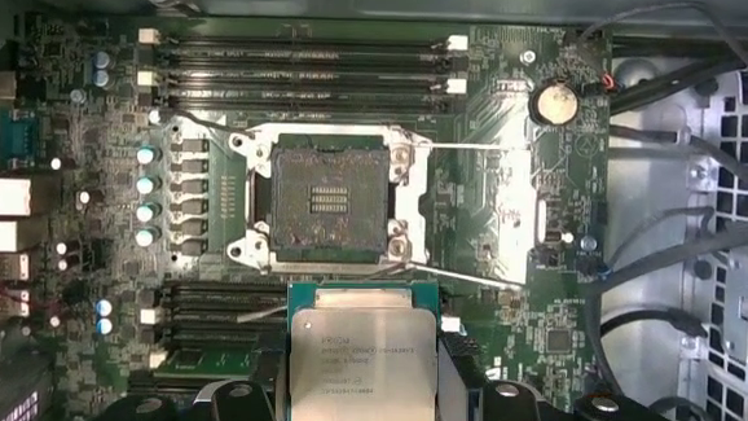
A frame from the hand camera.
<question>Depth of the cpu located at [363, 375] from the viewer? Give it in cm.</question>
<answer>14.5 cm</answer>
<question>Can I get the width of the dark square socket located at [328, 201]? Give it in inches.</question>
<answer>2.3 in</answer>
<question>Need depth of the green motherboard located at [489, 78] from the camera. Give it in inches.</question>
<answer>10.4 in</answer>
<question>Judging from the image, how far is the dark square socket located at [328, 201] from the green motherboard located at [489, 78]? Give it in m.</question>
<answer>0.104 m</answer>
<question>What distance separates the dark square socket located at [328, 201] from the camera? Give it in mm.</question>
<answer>261 mm</answer>
